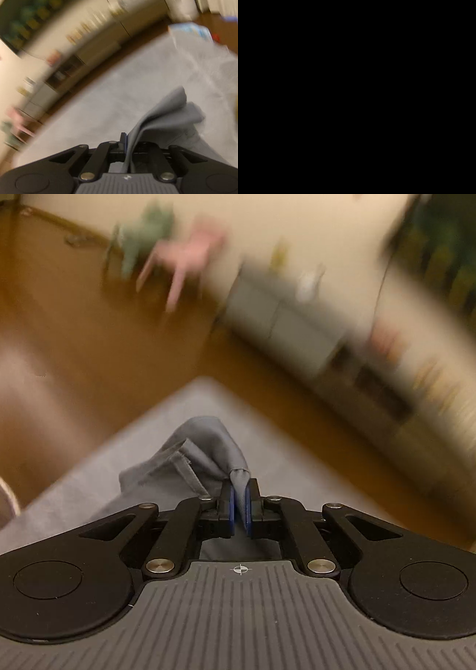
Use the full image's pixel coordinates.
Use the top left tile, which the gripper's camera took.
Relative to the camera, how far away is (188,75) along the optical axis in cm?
34.9

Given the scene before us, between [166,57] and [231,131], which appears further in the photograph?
[166,57]

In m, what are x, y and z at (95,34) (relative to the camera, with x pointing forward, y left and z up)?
(1.336, 0.260, 0.669)

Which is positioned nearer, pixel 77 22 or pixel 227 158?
pixel 227 158

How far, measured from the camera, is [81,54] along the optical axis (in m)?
1.405

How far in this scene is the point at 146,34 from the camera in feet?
4.995

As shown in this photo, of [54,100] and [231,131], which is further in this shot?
[54,100]

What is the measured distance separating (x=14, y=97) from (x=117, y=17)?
2.057 m

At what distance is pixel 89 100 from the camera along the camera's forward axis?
50.9 centimetres

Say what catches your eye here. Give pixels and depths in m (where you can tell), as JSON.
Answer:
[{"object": "bench", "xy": [109, 100], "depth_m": 0.452}, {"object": "cloth", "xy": [163, 109]}]

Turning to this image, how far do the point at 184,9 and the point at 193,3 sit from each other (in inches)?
7.43

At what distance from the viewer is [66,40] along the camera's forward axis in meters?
1.629

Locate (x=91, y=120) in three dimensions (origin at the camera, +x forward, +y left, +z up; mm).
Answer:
(438, 92, -77)

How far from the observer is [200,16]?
1391 mm

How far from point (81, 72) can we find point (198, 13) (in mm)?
1724

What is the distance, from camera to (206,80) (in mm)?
306

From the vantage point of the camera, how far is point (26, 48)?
1489 millimetres

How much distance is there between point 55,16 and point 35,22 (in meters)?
0.252
